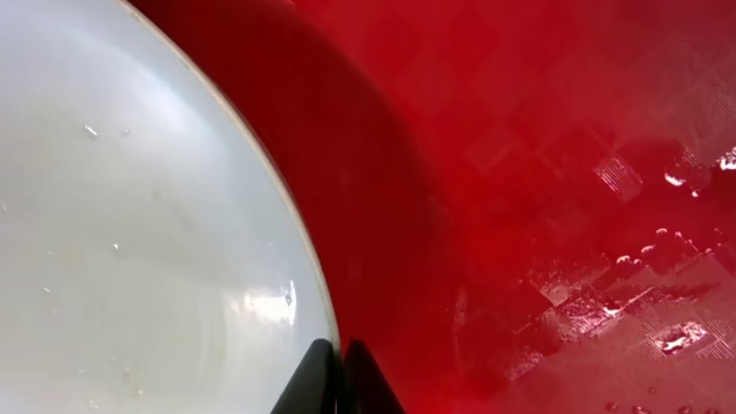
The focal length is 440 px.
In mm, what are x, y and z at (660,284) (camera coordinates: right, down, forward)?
(76, 20, 119)

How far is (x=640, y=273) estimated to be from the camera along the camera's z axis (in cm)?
11.8

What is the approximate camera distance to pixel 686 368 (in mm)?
127

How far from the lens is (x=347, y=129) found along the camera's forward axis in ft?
0.36

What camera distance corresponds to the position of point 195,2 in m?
0.10

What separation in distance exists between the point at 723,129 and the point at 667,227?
0.084 ft

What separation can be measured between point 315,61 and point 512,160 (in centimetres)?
5.4

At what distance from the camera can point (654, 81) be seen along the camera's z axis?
0.10 meters

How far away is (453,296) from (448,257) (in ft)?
0.04

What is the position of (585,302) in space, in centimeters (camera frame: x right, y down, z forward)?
(5.8, 2.6, 12.2)

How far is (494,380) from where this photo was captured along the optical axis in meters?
0.13

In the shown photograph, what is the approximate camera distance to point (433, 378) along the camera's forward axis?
0.13 m

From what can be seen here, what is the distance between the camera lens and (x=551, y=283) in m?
0.12

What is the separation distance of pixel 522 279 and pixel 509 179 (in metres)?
0.03

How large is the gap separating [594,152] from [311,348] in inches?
3.16

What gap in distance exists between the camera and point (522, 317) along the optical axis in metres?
0.12

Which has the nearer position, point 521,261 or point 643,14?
point 643,14

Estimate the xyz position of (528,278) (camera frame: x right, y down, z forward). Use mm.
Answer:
(43, 19, 121)
